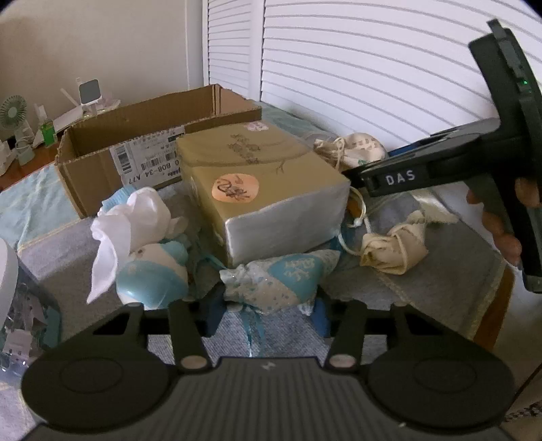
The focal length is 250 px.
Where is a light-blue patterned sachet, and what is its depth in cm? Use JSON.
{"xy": [288, 282], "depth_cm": 12.5}
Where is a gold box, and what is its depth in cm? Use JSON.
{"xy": [261, 190], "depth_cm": 15.4}
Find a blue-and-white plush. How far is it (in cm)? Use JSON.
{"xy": [152, 271], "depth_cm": 13.0}
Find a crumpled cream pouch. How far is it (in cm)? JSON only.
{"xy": [393, 251], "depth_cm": 16.7}
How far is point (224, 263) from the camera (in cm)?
17.1
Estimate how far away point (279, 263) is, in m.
0.13
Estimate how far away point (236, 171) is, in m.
0.17
